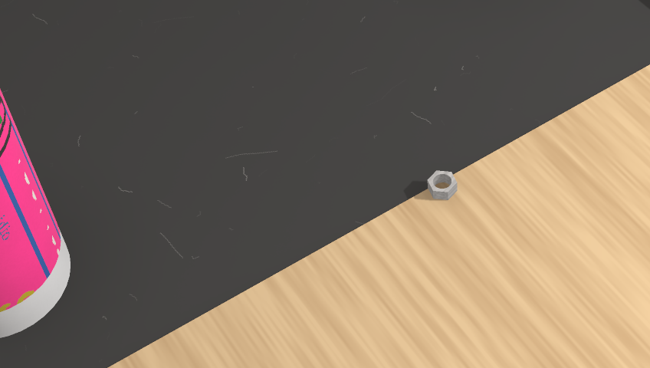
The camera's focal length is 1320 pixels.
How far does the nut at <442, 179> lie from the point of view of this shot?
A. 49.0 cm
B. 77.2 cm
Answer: A
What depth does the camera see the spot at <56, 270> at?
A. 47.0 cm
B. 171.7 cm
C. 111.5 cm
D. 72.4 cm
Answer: A
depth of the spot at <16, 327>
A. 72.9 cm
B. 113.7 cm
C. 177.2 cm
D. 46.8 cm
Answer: D
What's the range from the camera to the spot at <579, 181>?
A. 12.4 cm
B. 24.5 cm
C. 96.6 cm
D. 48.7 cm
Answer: D
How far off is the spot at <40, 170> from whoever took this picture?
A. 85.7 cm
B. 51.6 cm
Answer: B
